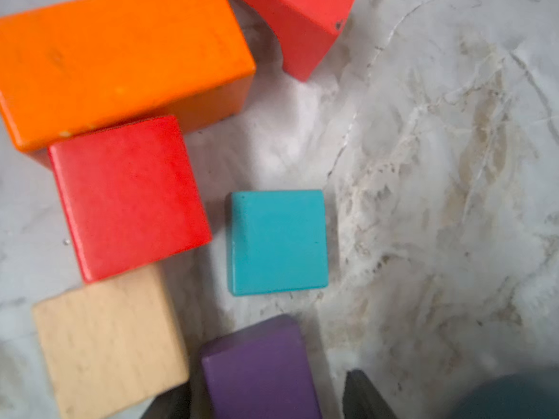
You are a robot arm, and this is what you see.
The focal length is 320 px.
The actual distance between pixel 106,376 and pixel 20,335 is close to 33 mm.
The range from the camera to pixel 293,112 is 117 mm.
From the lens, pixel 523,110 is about 150 mm away.
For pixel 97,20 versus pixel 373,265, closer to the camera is pixel 97,20.
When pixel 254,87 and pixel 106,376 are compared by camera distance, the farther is pixel 254,87.
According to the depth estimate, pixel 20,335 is 87 mm from the camera.
